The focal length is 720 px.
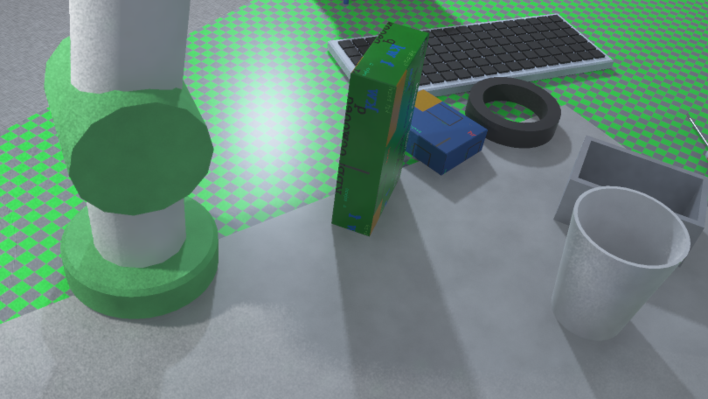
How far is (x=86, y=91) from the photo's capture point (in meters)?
0.470

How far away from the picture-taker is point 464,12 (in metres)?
1.032

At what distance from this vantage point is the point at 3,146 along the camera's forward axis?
28.06 inches

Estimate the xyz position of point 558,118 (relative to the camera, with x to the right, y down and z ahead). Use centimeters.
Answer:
(23.1, -9.1, 81.4)

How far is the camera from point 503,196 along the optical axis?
0.740 m

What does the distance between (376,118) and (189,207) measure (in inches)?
7.10

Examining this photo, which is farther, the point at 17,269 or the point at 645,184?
the point at 645,184

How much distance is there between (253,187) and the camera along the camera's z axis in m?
0.710

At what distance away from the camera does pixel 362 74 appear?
1.868ft

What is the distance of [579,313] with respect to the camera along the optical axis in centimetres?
59.6

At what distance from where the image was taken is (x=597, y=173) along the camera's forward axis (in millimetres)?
757

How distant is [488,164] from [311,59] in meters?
0.266

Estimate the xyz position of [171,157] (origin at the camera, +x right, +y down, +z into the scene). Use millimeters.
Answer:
(-123, -29, 493)

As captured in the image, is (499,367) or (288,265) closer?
(499,367)

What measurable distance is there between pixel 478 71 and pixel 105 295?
529 millimetres

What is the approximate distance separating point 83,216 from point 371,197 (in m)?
0.244

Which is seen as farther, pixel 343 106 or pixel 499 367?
pixel 343 106
